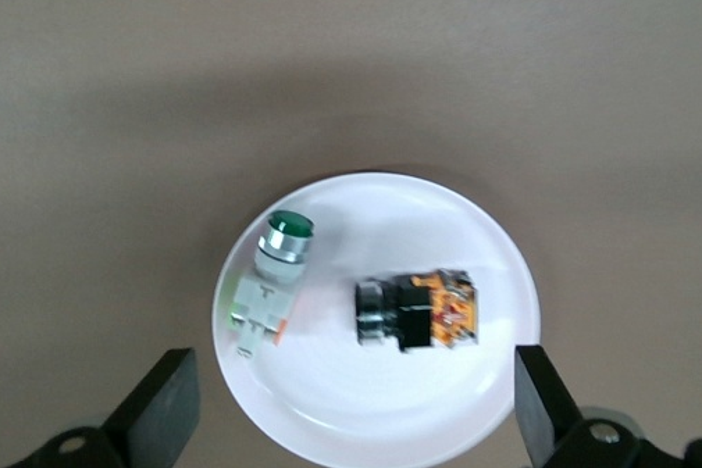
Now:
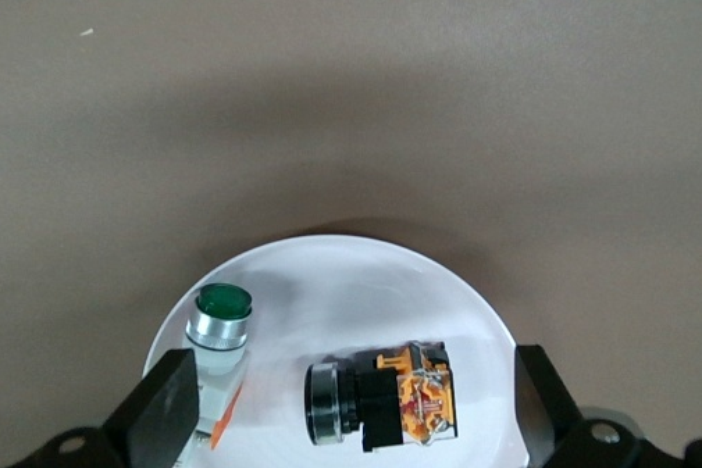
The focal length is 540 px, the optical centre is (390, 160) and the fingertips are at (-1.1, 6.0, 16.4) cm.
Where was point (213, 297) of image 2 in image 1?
[284, 219]
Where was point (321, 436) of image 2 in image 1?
[366, 339]
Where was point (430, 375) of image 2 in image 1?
[458, 291]
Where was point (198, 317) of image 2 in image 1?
[271, 233]
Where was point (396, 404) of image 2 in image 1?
[429, 315]
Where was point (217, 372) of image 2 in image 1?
[284, 281]
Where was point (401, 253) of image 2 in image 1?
[439, 192]
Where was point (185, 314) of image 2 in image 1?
[256, 236]
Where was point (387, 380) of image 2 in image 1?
[422, 295]
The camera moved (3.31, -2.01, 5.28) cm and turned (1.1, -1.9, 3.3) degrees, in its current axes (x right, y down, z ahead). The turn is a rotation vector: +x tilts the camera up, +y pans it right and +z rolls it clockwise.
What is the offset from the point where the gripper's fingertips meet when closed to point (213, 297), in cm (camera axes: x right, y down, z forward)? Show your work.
Match in image 1: (284, 219)
Lens distortion: small
With the camera's turn undone = (284, 219) rotated by (-1.1, 1.9, -3.3) degrees = (306, 235)
Parallax in x = 306 - 213 = 93 px
Pixels from centre = 306 - 390 = -84 px
Depth = (focal length · move right - pixels from centre · move ahead) / parallax = (540 · 3.31 - (-84) · 5.28) / 93 = (1787.4 - (-443.52)) / 93 = 2230.92 / 93 = 24.0 cm
Right of the camera = (x - centre x) · depth / focal length = (213 - 390) · 24.0 / 540 = -7.9 cm
Down from the camera = (y - centre y) · depth / focal length = (297 - 160) · 24.0 / 540 = 6.1 cm
From the fingertips = (right, down, depth) - fingertips = (-7.9, 6.1, 24.0) - (-1.1, 6.0, 16.4) = (-6.8, 0.1, 7.6) cm
Between the fingers? no
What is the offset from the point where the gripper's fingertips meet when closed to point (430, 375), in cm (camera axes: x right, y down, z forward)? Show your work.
Match in image 1: (458, 291)
Lens distortion: small
With the camera's turn undone = (458, 291) rotated by (-1.1, 1.9, -3.3) degrees = (484, 298)
Parallax in y = 298 - 375 = -77 px
Pixels from centre = 298 - 160 = 138 px
Depth = (focal length · move down - pixels from centre · move ahead) / parallax = (540 · (-2.01) - 138 · 5.28) / (-77) = (-1085.4 - 728.64) / (-77) = -1814.04 / (-77) = 23.6 cm
Right of the camera = (x - centre x) · depth / focal length = (430 - 390) · 23.6 / 540 = 1.7 cm
Down from the camera = (y - centre y) · depth / focal length = (375 - 160) · 23.6 / 540 = 9.4 cm
From the fingertips = (right, down, depth) - fingertips = (1.7, 9.4, 23.6) - (-1.1, 6.0, 16.4) = (2.8, 3.4, 7.2) cm
Between the fingers? no
